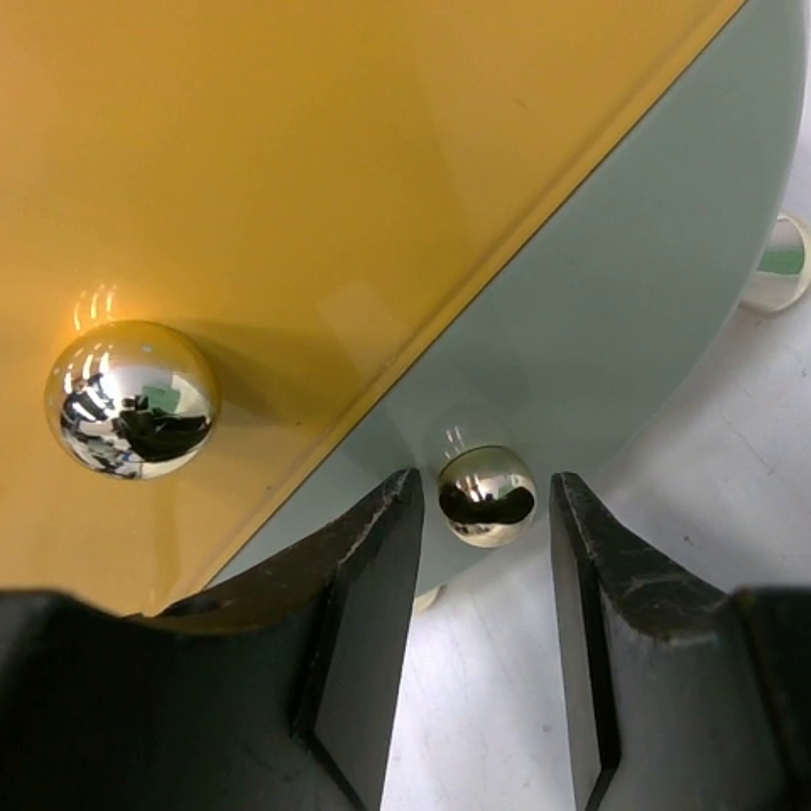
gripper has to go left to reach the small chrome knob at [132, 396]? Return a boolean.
True
